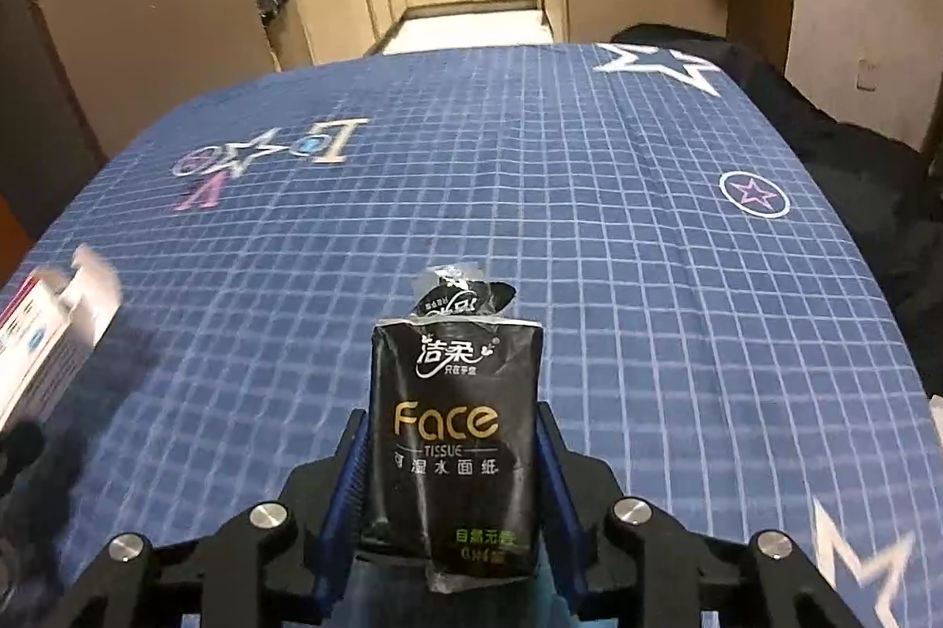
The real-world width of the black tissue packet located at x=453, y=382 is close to 1.5in.
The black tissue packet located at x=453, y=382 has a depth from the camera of 4.4in.
